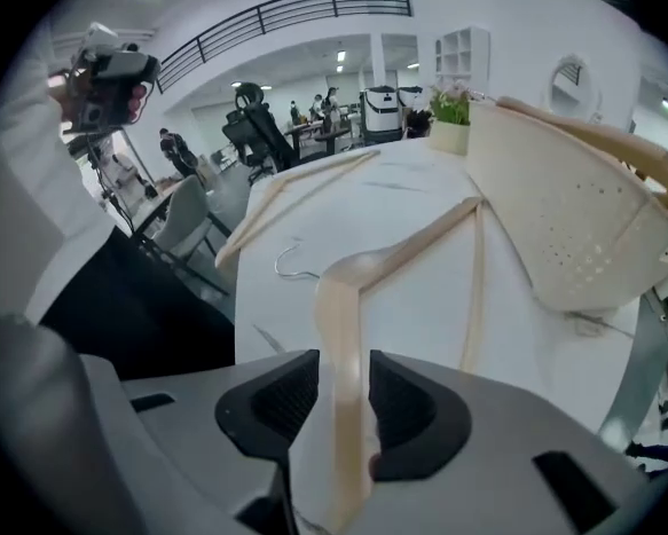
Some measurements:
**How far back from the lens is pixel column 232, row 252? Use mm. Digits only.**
250

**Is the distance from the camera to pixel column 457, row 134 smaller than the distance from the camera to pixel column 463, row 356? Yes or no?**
no

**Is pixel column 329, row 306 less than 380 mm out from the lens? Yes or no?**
yes

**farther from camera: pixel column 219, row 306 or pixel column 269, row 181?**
pixel column 219, row 306

